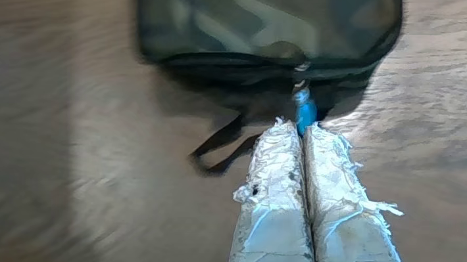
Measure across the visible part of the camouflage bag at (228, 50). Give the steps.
Actual span ≈ 29.0 cm
Opposite edges: (139, 50), (390, 50)
Apparent span = 390 - 139 = 251 px
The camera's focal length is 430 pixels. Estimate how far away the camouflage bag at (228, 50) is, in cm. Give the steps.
Depth = focal length × actual span / apparent span = 430 × 29.0 / 251 = 49.7 cm
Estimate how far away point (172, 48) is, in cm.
49.3
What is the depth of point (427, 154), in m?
0.636
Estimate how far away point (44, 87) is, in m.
0.687
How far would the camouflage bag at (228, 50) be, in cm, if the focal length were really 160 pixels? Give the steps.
Depth = focal length × actual span / apparent span = 160 × 29.0 / 251 = 18.5 cm
